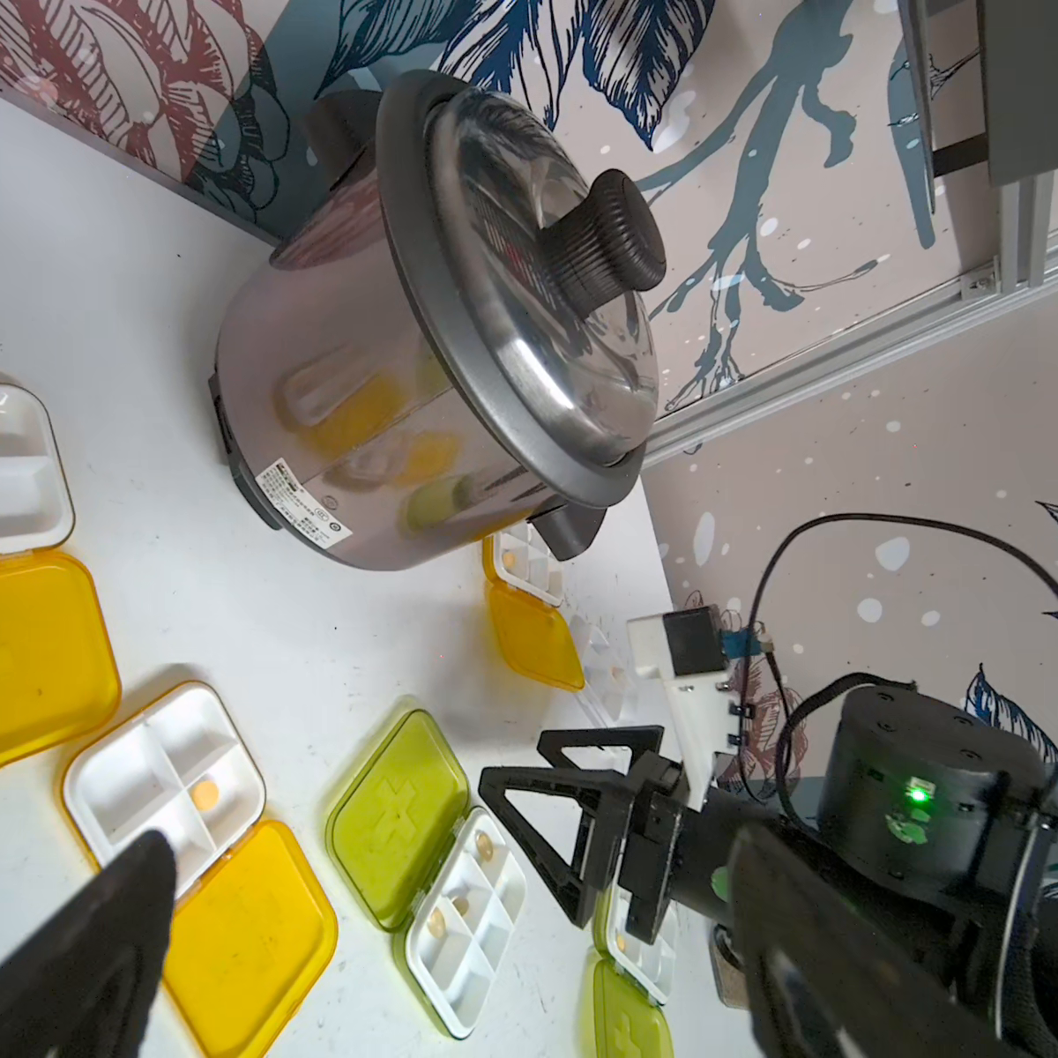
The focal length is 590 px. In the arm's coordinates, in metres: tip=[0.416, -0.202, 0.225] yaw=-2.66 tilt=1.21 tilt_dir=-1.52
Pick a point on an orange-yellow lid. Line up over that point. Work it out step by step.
Orange-yellow lid: at (254, 931)
Spot straight below the gripper: (27, 882)
Gap right in the image ≈ 0.095 m
Gap up in the image ≈ -0.017 m
Image right, in the arm's axes = (cos(yaw), sin(yaw)) = (cos(-2.66), sin(-2.66)) = (-0.886, -0.463)
Image up, in the arm's axes = (-sin(yaw), cos(yaw)) = (0.463, -0.886)
Move = gap right * image right + gap up * image up = 0.095 * (-0.886, -0.463) + (-0.017) * (0.463, -0.886) = (-0.092, -0.029) m
Goal = tip + move = (0.416, -0.202) + (-0.092, -0.029) = (0.324, -0.231) m
Distance to move = sqrt((-0.092)^2 + (-0.029)^2) = 0.096 m
Lined up before the move (within 0.02 m)? 0.096 >= 0.02, so no
